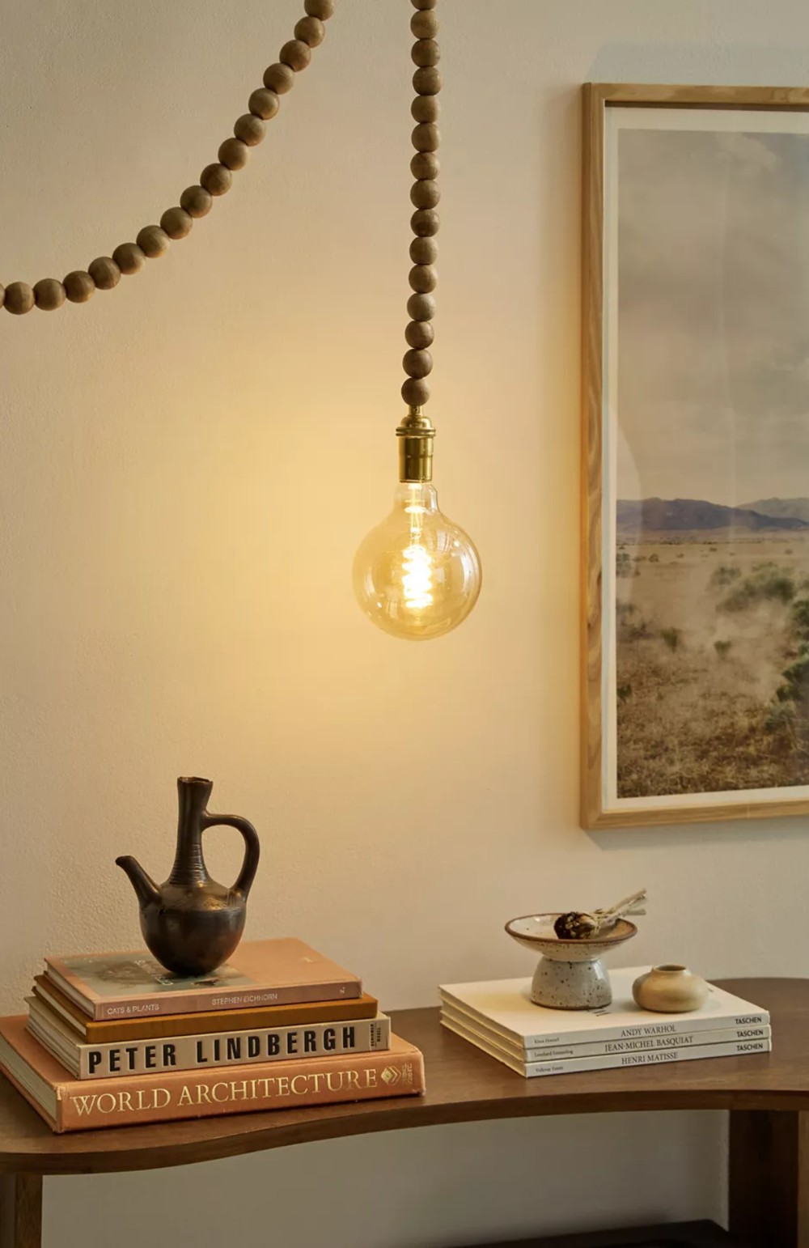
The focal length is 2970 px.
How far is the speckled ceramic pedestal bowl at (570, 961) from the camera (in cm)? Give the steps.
Opposite edges: (505, 931), (637, 931)
Physical size ≈ 12.9 cm
Size in the image = 637 − 505 = 132 px
Distance from the camera = focal length × physical size ÷ size in the image = 2970 × 12.9 ÷ 132 = 290.2 cm
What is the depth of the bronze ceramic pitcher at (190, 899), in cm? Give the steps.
Opposite edges: (187, 777), (187, 977)
Physical size ≈ 18.6 cm
Size in the image = 977 − 777 = 200 px
Distance from the camera = focal length × physical size ÷ size in the image = 2970 × 18.6 ÷ 200 = 276.2 cm
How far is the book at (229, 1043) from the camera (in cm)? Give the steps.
Opposite edges: (29, 1029), (387, 1049)
Physical size ≈ 32.9 cm
Size in the image = √((387 − 29)² + (1049 − 1029)²) = 359 px
Distance from the camera = focal length × physical size ÷ size in the image = 2970 × 32.9 ÷ 359 = 272.2 cm
